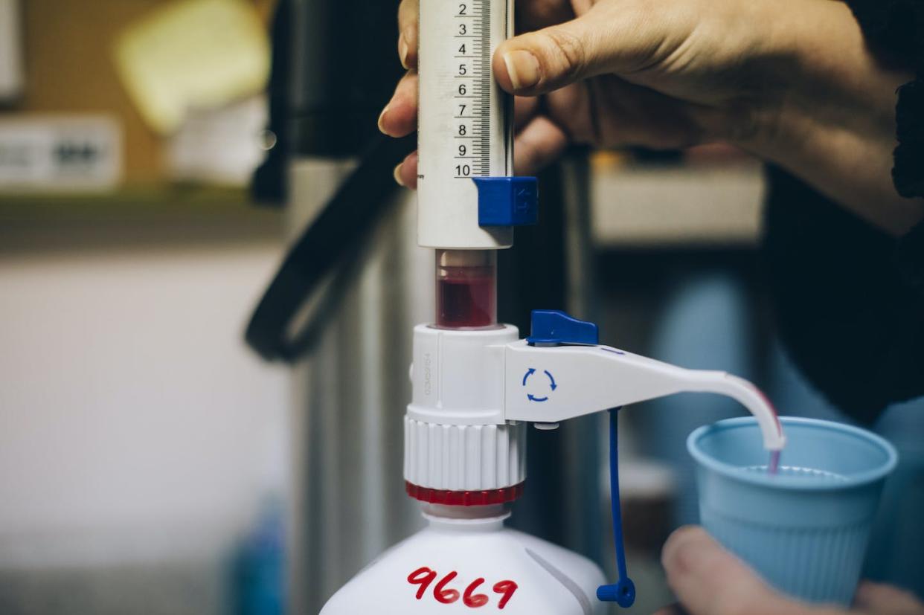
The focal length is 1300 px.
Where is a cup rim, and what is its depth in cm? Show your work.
Location: (790, 480)
Edges: (687, 448), (897, 461)
Span in the image = √((897 − 687)² + (461 − 448)²) = 210 px
Actual span ≈ 7.1 cm
Distance = focal length × actual span ÷ span in the image = 1300 × 7.1 ÷ 210 = 44.0 cm
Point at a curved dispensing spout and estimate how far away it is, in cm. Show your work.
Location: (604, 385)
Edges: (507, 346), (774, 471)
Span in the image = √((774 − 507)² + (471 − 346)²) = 295 px
Actual span ≈ 11.1 cm
Distance = focal length × actual span ÷ span in the image = 1300 × 11.1 ÷ 295 = 48.9 cm
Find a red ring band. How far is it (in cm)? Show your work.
Location: (464, 495)
Edges: (408, 494), (522, 494)
Span in the image = 522 − 408 = 114 px
Actual span ≈ 4.6 cm
Distance = focal length × actual span ÷ span in the image = 1300 × 4.6 ÷ 114 = 52.5 cm
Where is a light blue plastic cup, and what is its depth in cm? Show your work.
Location: (794, 501)
Edges: (687, 440), (866, 544)
Span in the image = √((866 − 687)² + (544 − 440)²) = 207 px
Actual span ≈ 6.9 cm
Distance = focal length × actual span ÷ span in the image = 1300 × 6.9 ÷ 207 = 43.3 cm
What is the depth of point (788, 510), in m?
0.43
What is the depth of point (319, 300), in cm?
67.8
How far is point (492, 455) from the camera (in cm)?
51.3
